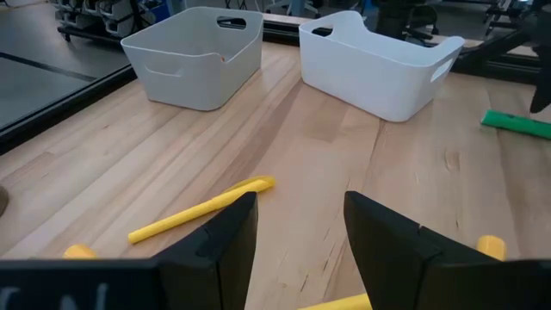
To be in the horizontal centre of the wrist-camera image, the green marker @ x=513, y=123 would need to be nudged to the left.
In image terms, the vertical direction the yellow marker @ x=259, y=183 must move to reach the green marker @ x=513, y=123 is up.
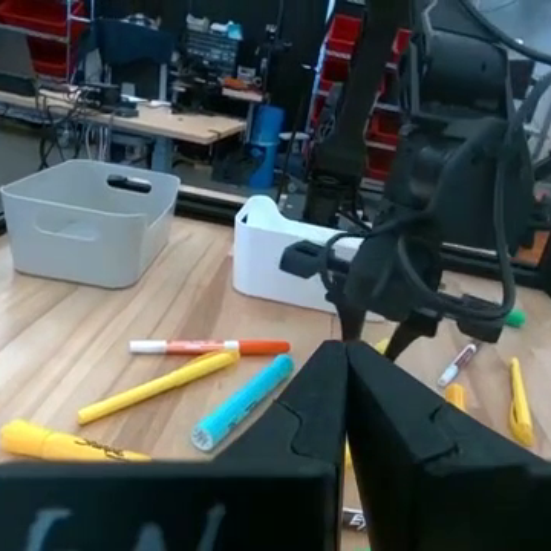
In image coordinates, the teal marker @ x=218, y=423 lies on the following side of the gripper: left.
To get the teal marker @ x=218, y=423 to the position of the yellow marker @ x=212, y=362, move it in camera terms 1.7 centimeters to the left, 2.9 centimeters up and 7.3 centimeters forward.
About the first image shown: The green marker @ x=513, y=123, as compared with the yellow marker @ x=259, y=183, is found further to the right in the image.
